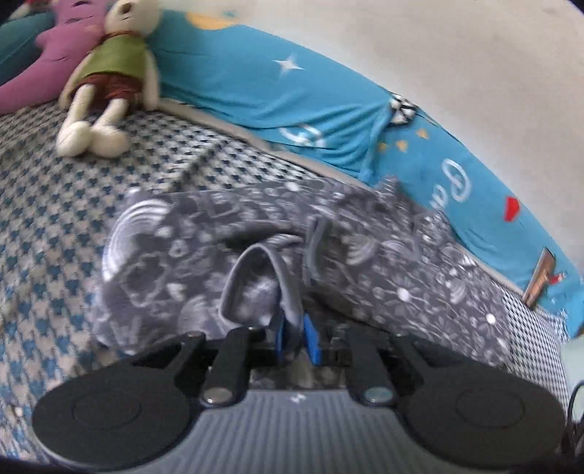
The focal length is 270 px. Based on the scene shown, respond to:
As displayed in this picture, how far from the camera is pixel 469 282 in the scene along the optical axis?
0.364 m

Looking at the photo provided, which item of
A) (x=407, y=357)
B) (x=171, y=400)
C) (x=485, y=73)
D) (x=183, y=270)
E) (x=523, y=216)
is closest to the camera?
(x=171, y=400)

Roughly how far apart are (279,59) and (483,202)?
44.5 centimetres

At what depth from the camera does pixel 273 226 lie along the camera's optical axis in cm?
23.7

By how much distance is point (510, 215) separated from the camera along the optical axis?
1.430 ft

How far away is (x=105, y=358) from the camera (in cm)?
13.7

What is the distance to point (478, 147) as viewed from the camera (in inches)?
17.33

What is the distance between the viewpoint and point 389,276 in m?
0.296

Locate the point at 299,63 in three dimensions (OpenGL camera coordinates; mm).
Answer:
(3, 292, -352)

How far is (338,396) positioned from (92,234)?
236 millimetres

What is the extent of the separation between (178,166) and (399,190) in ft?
1.021

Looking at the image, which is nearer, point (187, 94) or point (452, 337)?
point (452, 337)

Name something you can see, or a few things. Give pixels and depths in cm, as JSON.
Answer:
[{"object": "grey printed jacket", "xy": [299, 255], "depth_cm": 24.0}, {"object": "blue sheet", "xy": [255, 84], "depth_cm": 36.4}, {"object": "checked bedcover", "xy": [73, 219], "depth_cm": 18.7}, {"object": "stuffed rabbit", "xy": [109, 77], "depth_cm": 24.4}]

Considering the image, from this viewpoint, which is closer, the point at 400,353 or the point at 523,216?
the point at 400,353

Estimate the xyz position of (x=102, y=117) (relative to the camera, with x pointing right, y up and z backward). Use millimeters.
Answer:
(-235, 159, -236)

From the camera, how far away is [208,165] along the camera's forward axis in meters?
0.307

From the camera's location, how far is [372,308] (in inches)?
10.25

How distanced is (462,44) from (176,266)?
57.0 centimetres
